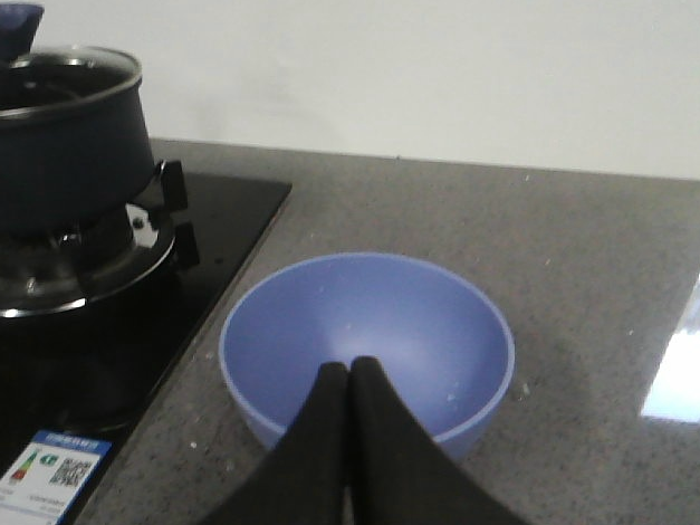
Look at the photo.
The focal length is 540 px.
[INFO] camera-to-light blue bowl located at (367, 343) distance: 35.4 cm
[INFO] camera-to-spot at (393, 342) distance: 34.9 cm
[INFO] camera-to-spot at (435, 111) distance: 62.5 cm
[INFO] camera-to-spot at (137, 318) distance: 39.9 cm
[INFO] camera-to-spot at (26, 474) distance: 29.3 cm
[INFO] camera-to-spot at (451, 76) distance: 60.1 cm
[INFO] the spot at (395, 499)-the spot at (361, 231) closer to camera: the spot at (395, 499)
